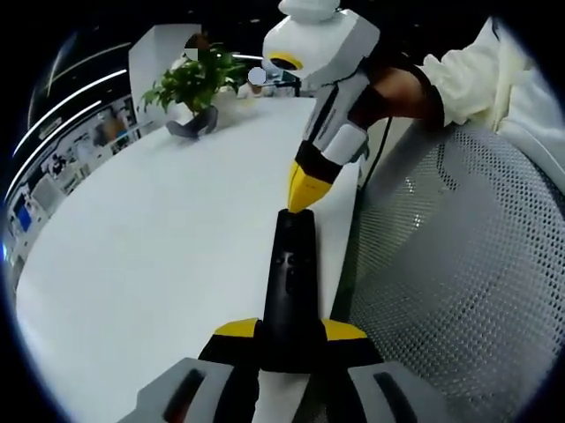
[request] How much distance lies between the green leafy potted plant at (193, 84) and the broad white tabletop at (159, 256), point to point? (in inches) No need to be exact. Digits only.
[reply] 22
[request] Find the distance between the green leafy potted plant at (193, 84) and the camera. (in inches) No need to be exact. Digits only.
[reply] 15
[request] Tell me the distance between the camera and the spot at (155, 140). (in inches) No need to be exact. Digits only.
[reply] 22
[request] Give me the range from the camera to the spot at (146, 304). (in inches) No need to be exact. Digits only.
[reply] 5
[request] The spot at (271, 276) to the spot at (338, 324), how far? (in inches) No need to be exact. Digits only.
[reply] 2
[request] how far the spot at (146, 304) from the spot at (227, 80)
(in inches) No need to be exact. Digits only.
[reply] 26
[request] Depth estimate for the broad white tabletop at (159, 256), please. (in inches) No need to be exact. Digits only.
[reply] 6
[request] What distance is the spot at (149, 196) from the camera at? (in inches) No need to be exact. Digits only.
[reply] 10
